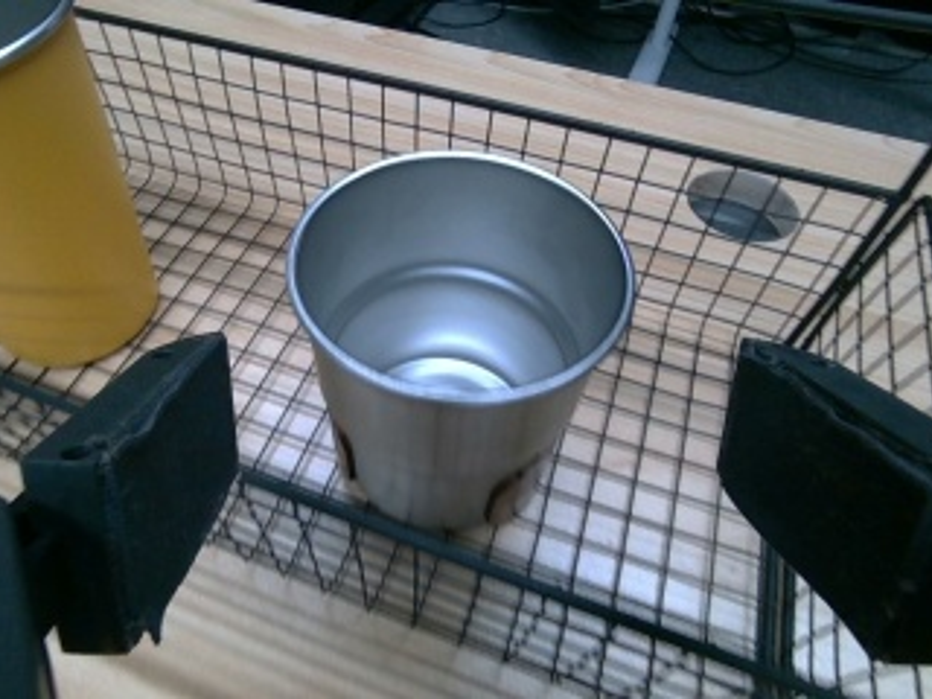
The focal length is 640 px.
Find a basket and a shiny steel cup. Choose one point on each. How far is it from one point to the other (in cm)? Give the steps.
Basket: at (627, 592), depth ≈ 18.4 cm
Shiny steel cup: at (461, 275), depth ≈ 19.9 cm
Difference across the image ≈ 10.6 cm
Depth difference = 19.9 - 18.4 = 1.5 cm
Total distance = √(difference across the image² + depth difference²) = √(10.6² + 1.5²) = 10.7 cm
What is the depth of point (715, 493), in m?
0.203
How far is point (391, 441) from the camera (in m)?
0.148
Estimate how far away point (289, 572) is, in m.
0.187
